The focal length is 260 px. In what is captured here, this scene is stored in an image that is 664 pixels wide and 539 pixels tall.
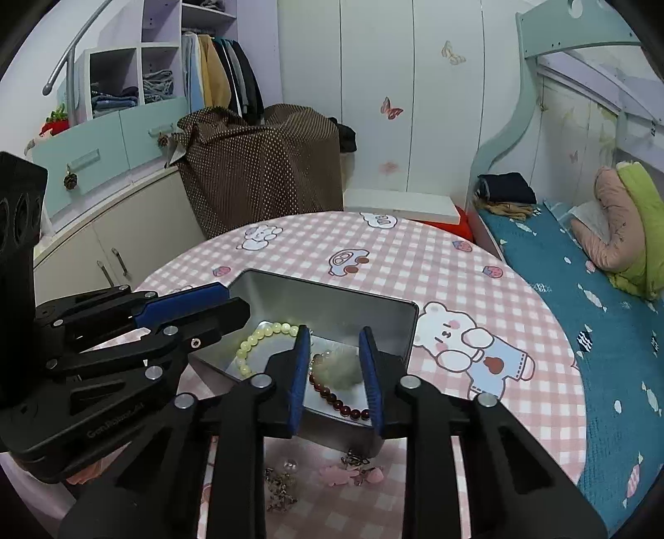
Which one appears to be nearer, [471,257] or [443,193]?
[471,257]

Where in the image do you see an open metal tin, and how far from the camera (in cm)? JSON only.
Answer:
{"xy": [353, 307], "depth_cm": 19.0}

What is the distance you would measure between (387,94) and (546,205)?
3.807 ft

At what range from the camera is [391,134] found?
4.102 feet

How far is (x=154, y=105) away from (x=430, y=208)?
1357 millimetres

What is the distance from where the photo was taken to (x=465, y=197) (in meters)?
1.34

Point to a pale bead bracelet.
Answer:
(266, 332)

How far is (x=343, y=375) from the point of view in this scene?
0.19 m

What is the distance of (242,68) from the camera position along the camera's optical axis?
3.159ft

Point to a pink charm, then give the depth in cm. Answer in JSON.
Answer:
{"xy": [349, 473], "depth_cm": 12.7}

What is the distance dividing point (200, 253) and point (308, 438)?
0.33 metres

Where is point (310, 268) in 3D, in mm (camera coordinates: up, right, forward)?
(1, -27, 321)

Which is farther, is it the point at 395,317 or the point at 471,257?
the point at 471,257

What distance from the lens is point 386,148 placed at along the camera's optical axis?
130.8cm

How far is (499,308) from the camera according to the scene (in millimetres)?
242

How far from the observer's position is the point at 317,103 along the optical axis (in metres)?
1.23

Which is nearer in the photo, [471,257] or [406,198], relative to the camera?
[471,257]

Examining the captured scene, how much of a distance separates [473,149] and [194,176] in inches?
55.03

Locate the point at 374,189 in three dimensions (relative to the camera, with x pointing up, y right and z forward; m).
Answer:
(0.483, 0.252, 1.467)

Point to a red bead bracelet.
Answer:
(345, 410)

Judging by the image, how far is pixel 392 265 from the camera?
318 mm

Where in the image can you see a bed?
[602, 290]
